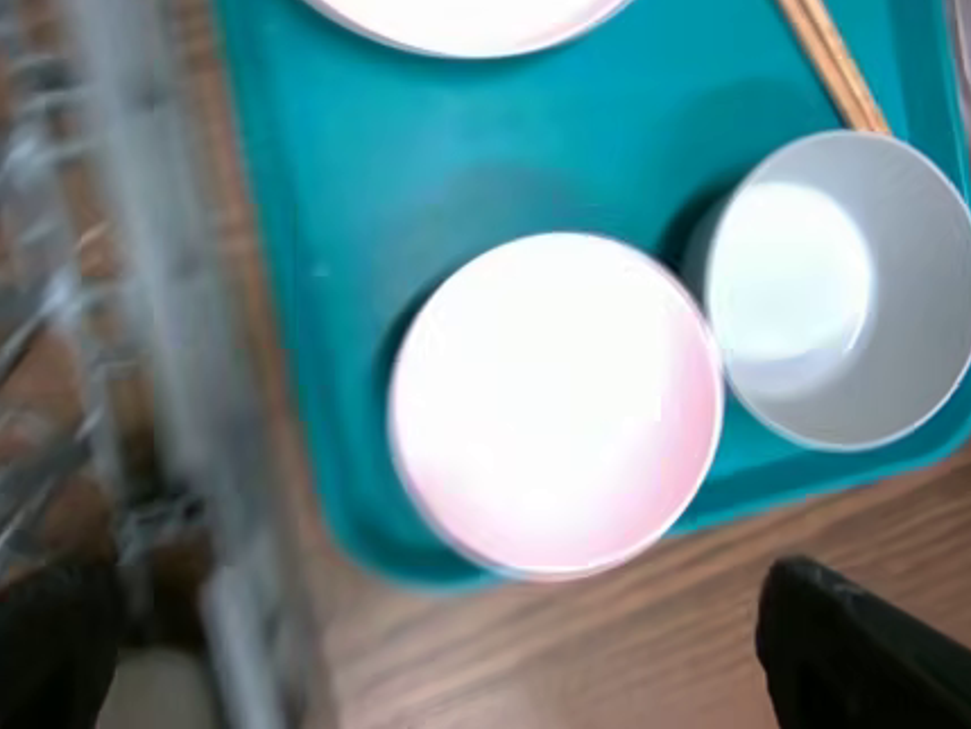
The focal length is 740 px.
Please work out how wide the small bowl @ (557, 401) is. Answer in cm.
Roughly 12.1 cm
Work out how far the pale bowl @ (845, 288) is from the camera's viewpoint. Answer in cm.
Roughly 32.6 cm
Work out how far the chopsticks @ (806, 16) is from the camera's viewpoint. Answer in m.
Roughly 0.319 m
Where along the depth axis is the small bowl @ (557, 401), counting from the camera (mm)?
Roughly 300 mm
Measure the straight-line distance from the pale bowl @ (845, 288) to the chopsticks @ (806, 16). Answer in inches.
Roughly 4.7 in
